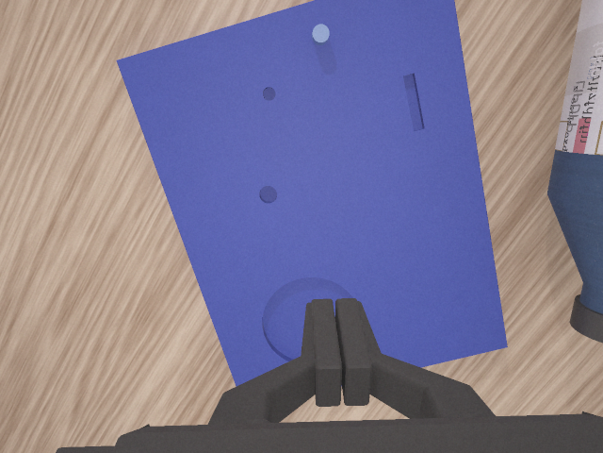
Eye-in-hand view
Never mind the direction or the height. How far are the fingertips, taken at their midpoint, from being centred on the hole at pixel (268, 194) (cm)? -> 3
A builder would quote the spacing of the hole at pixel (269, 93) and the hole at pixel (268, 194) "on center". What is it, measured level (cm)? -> 5
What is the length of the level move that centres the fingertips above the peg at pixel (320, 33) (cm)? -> 9
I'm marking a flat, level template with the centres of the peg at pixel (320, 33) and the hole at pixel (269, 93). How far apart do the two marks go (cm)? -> 3
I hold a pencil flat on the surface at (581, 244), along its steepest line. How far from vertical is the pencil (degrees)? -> 9
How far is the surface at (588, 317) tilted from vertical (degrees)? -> 18
